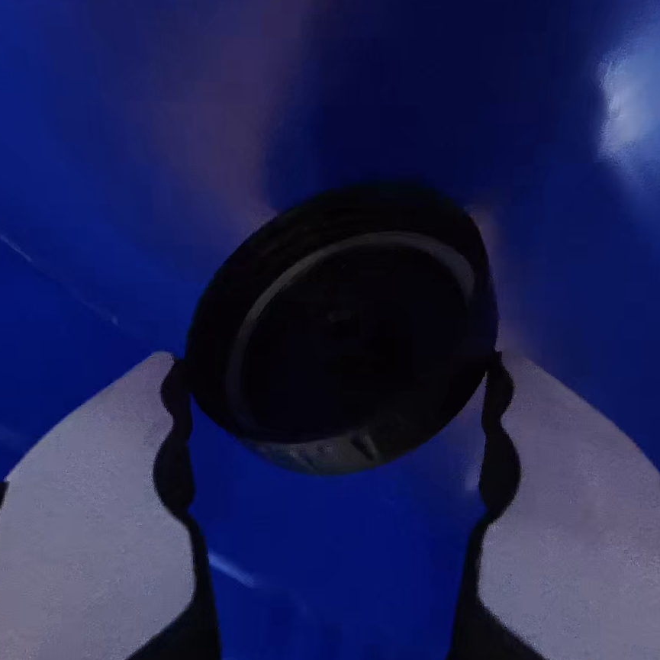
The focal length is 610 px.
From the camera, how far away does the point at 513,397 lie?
0.350 feet

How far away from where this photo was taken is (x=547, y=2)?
11.8 cm

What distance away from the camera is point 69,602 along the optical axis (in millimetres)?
69

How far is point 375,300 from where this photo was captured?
12.4cm

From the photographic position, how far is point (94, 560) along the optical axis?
0.07 meters
